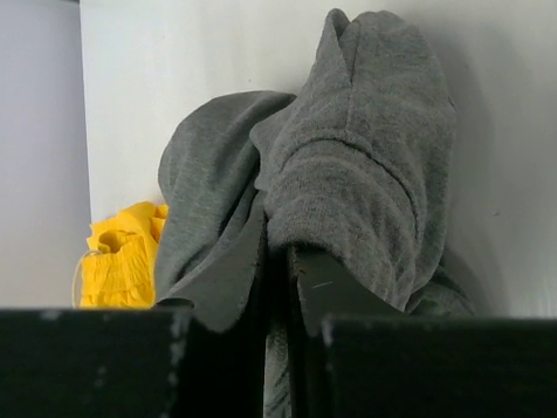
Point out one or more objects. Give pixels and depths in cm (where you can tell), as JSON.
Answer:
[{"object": "yellow shorts", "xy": [126, 258], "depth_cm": 50.2}, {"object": "grey shorts", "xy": [366, 142]}]

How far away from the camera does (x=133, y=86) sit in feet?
2.120

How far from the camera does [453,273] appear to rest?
0.871 ft

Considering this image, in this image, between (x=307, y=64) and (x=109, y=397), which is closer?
(x=109, y=397)

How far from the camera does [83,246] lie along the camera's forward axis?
806mm

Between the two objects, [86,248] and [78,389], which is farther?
[86,248]

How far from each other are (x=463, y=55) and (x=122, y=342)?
0.276m

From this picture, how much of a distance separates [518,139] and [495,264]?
66 mm

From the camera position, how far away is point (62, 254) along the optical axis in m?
0.782

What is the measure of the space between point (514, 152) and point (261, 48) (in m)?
0.251

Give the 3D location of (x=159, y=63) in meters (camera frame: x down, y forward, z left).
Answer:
(-0.185, 0.582, 0.151)

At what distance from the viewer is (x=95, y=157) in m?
0.764

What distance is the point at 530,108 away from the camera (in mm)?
236

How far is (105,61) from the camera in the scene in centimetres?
74.1

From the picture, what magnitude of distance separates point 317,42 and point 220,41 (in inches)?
5.88

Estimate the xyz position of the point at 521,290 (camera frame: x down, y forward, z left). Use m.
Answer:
(0.042, 0.236, -0.124)

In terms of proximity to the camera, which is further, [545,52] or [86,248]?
[86,248]

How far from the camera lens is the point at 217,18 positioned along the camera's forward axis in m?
0.479
